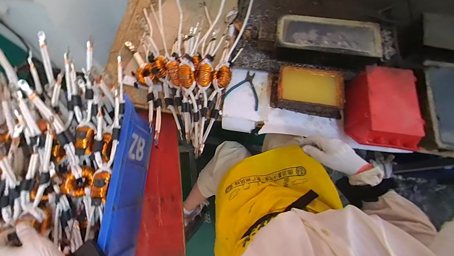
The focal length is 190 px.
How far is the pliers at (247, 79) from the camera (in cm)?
68.3
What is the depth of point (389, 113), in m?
0.53
